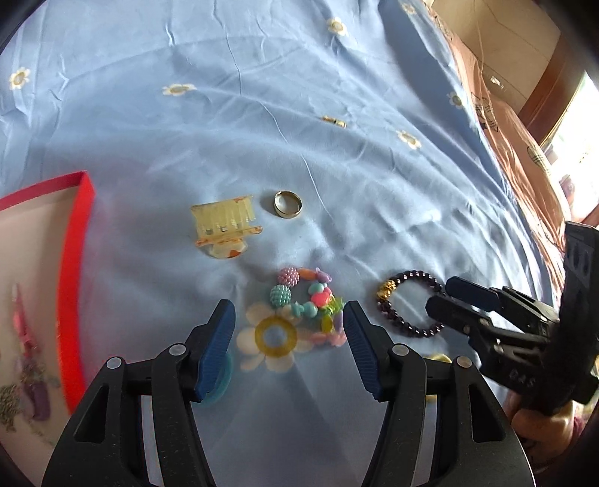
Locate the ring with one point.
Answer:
(287,203)

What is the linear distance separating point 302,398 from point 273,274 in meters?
0.080

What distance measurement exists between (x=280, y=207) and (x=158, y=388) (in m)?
0.146

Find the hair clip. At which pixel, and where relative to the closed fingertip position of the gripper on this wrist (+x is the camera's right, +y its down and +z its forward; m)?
(224, 221), offset (-0.038, -0.050, 0.001)

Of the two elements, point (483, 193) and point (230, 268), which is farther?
point (483, 193)

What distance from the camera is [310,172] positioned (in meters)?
0.191

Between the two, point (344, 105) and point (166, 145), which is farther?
point (344, 105)

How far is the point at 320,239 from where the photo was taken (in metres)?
0.169

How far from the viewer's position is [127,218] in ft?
0.475

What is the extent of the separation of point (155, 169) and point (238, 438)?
0.203 m

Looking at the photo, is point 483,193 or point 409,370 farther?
point 483,193

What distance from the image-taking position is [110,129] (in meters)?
0.171

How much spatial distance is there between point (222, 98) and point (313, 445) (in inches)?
12.73

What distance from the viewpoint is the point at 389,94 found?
14.35 inches

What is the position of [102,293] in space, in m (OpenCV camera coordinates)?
(-0.125, 0.031, 0.116)

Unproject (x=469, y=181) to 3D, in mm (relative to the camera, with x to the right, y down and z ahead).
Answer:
(285, -103, 272)

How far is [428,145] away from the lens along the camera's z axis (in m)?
0.304

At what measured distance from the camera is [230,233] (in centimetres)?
13.3

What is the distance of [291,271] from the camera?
0.147m
